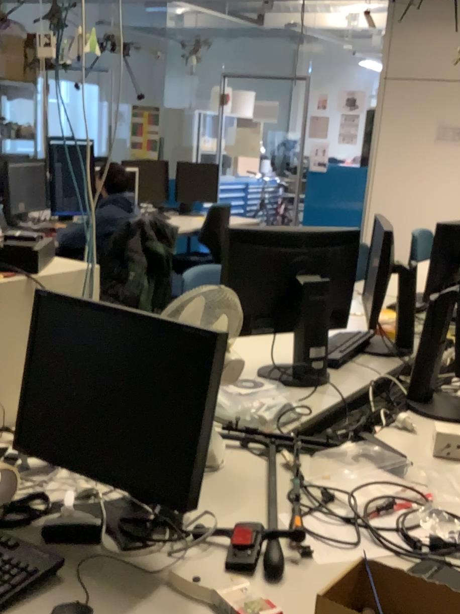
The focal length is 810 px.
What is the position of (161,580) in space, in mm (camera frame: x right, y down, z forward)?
(-121, 481, 1394)

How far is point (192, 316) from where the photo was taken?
1760 mm

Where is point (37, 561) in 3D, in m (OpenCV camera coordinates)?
(-0.34, 0.45, 1.40)

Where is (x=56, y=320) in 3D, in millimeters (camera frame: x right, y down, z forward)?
(-347, 27, 1615)

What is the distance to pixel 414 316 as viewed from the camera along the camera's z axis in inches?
123

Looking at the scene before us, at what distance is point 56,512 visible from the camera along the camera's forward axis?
160 cm

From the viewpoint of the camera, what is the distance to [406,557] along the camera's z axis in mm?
1521

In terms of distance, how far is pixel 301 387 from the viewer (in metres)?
2.44

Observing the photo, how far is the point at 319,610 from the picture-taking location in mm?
1205

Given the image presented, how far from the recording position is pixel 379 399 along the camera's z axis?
2.51 meters

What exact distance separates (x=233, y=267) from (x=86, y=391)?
1116mm

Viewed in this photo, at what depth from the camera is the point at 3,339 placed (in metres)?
2.03

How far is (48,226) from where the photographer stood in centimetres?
223

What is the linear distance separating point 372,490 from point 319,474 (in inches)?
5.1
